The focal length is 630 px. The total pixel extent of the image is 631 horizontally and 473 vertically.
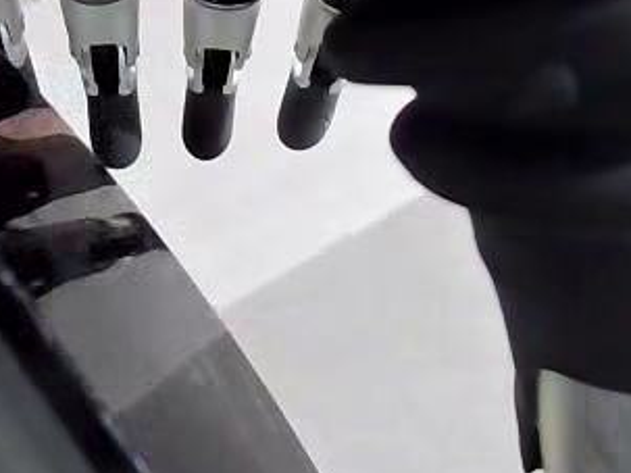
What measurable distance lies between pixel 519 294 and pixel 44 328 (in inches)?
1.85

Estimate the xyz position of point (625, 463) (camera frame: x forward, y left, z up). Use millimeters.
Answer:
(72, -33, -24)

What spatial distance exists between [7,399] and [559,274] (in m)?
0.05

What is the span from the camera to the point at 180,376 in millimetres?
66

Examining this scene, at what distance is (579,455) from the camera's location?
75 millimetres

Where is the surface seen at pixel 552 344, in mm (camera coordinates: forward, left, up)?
(69, -24, -11)

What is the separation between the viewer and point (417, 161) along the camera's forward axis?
0.225 ft

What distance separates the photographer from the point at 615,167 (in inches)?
2.17

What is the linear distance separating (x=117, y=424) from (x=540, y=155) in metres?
0.04

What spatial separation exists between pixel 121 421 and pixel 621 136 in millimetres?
48

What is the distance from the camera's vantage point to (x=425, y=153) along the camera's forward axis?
6.6 cm

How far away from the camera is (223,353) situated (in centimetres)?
8.3

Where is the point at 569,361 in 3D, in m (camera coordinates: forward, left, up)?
(0.069, -0.026, -0.013)

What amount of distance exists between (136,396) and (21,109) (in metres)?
0.04

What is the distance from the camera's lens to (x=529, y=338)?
71 millimetres

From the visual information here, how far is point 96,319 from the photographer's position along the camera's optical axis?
0.190ft

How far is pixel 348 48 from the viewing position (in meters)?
0.07

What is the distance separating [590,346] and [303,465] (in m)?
0.05
